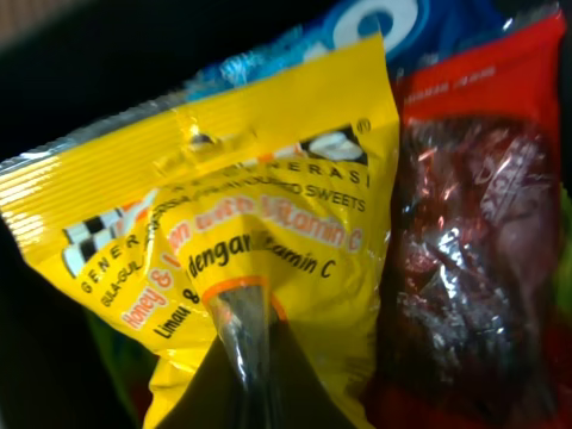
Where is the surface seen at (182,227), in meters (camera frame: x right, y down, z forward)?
(-0.024, 0.003, 0.089)

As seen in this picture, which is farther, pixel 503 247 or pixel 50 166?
pixel 503 247

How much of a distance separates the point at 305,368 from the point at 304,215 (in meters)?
0.036

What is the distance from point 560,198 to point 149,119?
4.73 inches

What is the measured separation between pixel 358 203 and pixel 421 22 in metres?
0.065

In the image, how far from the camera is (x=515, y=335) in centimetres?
11.7

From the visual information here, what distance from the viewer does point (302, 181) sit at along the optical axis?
0.323 feet

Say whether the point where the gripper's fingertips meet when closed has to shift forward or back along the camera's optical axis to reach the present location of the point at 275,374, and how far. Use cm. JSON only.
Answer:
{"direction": "back", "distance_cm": 2.2}

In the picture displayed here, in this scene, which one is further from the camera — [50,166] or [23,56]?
[23,56]

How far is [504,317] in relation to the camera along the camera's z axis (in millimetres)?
117

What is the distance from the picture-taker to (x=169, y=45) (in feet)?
0.441

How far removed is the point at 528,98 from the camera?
11.7 centimetres

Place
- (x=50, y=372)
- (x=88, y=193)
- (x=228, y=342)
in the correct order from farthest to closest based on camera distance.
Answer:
(x=50, y=372) > (x=88, y=193) > (x=228, y=342)

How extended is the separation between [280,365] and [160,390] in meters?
0.041

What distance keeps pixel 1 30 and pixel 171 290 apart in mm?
182

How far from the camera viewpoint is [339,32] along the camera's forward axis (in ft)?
0.408

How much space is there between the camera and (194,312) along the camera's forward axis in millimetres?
95

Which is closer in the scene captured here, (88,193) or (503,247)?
(88,193)

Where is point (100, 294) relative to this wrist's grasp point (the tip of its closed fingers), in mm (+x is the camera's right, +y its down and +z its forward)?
(-40, -13, 3)

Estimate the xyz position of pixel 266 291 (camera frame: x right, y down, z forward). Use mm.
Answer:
(-5, 17, 85)

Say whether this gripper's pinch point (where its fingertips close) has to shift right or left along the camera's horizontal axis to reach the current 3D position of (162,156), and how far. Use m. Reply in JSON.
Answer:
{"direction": "left", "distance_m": 0.022}

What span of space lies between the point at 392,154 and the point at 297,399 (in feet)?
0.237

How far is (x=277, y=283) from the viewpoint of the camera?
0.296 ft

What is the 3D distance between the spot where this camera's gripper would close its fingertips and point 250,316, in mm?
22

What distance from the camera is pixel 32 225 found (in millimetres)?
94

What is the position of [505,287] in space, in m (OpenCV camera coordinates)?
(0.063, 0.021, 0.117)

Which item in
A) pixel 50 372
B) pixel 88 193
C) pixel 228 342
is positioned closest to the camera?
pixel 228 342
